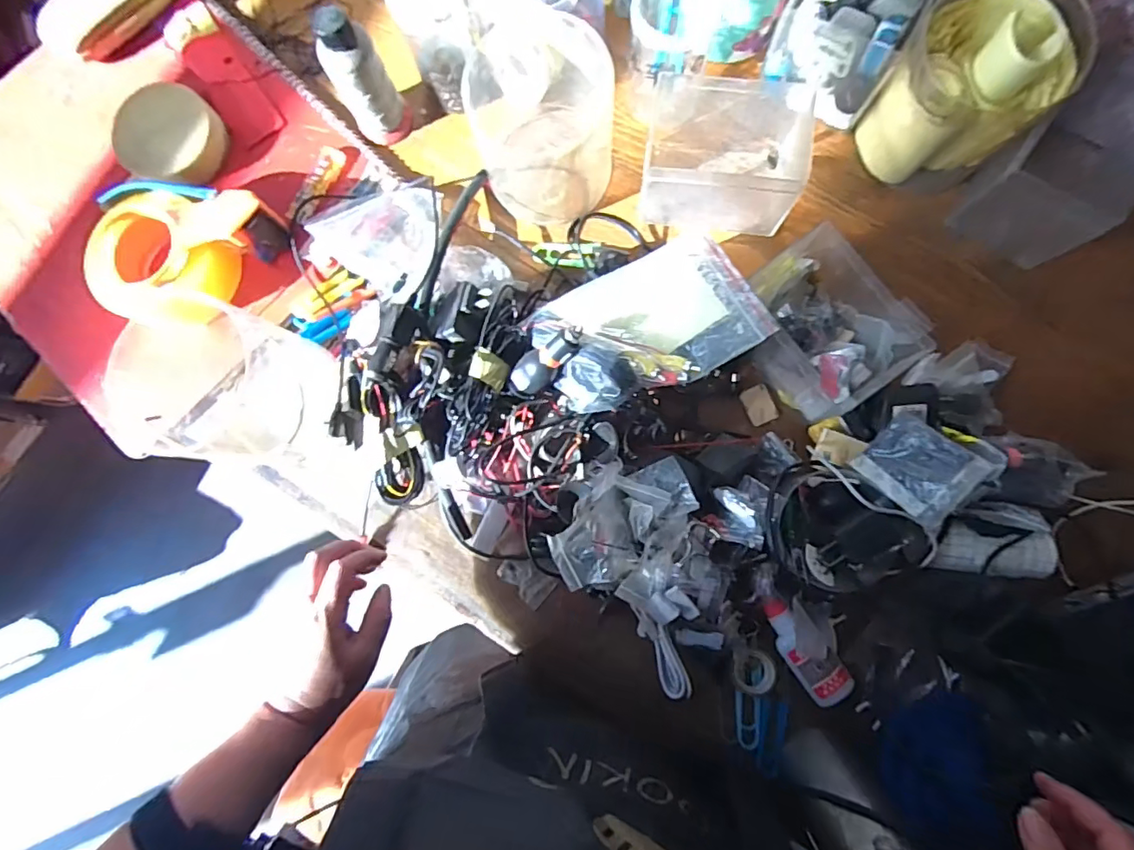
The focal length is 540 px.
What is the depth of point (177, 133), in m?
0.528
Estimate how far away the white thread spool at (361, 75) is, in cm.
50.9
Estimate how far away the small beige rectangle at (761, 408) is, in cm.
51.8
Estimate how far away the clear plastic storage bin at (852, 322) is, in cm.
47.8
